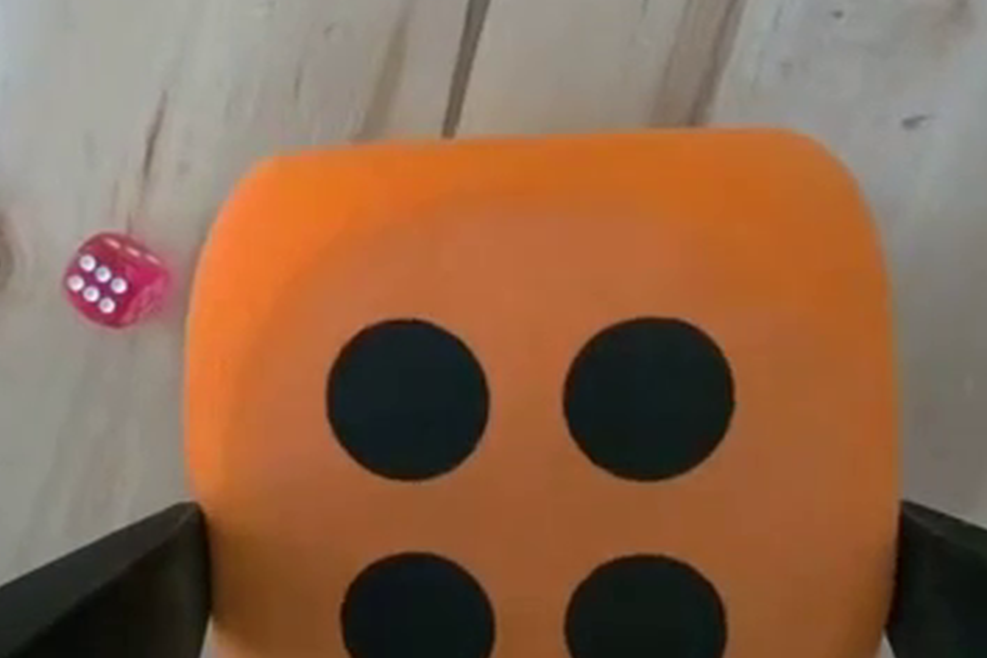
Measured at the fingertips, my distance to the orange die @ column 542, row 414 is 20 mm.
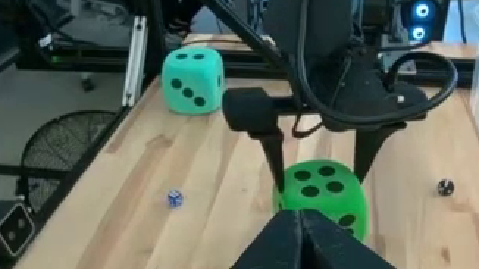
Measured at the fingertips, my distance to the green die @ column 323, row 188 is 360 mm.
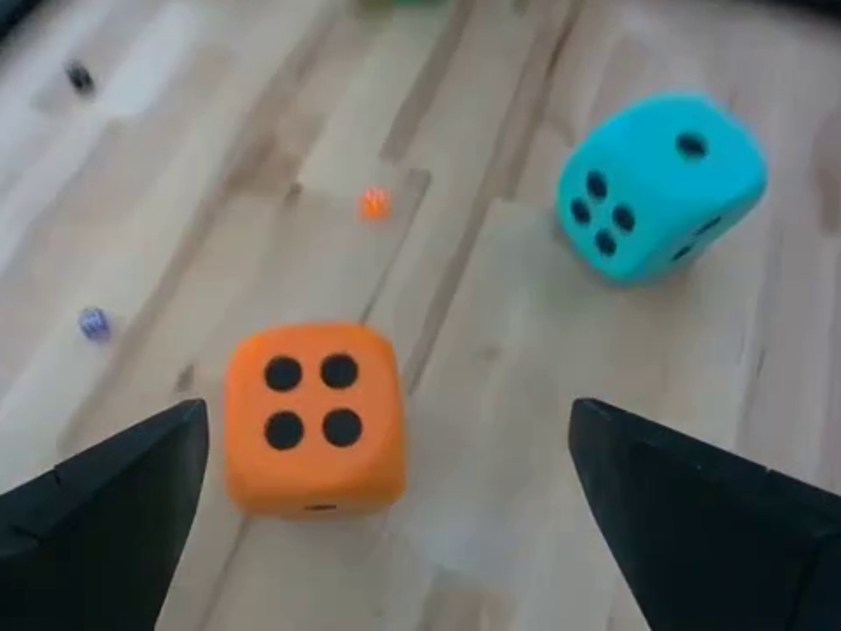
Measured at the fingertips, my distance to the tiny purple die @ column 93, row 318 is 278 mm.
